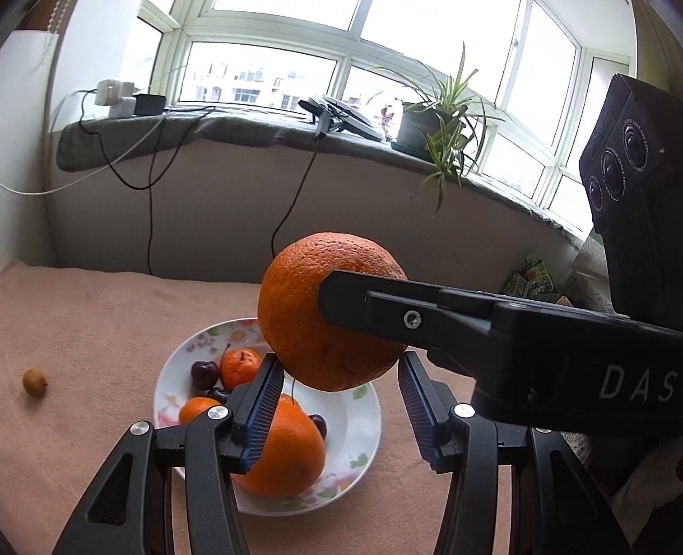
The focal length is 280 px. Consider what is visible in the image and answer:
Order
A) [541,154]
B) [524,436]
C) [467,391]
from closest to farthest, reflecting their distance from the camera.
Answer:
[524,436] → [467,391] → [541,154]

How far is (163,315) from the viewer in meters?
0.260

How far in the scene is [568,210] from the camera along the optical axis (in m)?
1.484

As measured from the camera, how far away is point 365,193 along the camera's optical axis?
47.5 centimetres

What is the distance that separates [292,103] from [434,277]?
947 mm

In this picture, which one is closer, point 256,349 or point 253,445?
point 253,445

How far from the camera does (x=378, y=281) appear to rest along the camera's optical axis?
0.277 ft

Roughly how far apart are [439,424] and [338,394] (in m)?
0.172

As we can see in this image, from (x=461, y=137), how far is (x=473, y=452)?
445mm

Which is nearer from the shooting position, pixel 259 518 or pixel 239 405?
pixel 239 405

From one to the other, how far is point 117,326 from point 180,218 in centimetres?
22.9

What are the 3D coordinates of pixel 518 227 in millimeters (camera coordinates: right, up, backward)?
(480, 140, -637)

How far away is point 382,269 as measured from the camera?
11.3cm

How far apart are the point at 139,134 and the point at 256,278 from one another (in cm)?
33.6

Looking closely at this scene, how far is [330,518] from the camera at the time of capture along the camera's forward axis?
14.2cm

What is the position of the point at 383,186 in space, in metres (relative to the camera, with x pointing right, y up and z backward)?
(0.076, 0.164, -0.478)

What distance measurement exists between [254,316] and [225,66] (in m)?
1.134

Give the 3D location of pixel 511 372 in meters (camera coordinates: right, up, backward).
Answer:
(0.027, -0.015, -0.037)

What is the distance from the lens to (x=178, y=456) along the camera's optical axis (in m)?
0.061

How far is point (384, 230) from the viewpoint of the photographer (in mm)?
528

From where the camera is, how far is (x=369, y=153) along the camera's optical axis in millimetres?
442

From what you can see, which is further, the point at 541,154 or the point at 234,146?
the point at 541,154

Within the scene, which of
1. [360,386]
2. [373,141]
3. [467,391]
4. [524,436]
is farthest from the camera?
[373,141]
